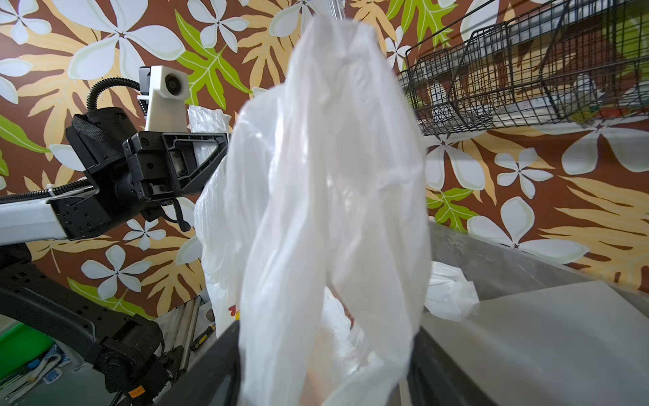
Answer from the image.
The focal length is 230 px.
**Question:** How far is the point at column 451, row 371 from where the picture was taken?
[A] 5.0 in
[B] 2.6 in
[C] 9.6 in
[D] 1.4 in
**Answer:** B

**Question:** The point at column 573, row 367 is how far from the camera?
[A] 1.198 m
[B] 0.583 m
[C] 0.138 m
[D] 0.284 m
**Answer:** D

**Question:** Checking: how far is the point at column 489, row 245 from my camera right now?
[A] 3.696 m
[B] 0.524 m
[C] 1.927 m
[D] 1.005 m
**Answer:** B

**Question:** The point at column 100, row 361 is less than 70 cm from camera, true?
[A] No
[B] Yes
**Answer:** B

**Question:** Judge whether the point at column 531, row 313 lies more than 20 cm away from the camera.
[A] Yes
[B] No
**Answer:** A

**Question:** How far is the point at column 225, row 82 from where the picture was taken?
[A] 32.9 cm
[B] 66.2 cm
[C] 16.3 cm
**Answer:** B

